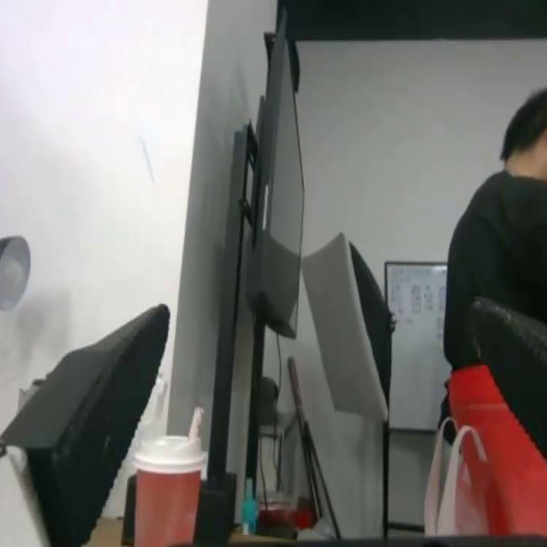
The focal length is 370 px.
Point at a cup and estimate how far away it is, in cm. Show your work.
Position in the image: (166, 494)
Edges: (135, 477), (200, 478)
Span in the image = sqrt((200 - 135)^2 + (478 - 477)^2) = 65 px
Physical span ≈ 7.7 cm
Distance = focal length * physical span / span in the image = 370 * 7.7 / 65 = 43.8 cm
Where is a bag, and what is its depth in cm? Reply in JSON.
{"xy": [507, 455], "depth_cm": 29.7}
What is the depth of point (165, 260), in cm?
92.3
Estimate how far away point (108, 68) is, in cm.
102.1
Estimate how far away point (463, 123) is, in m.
3.262
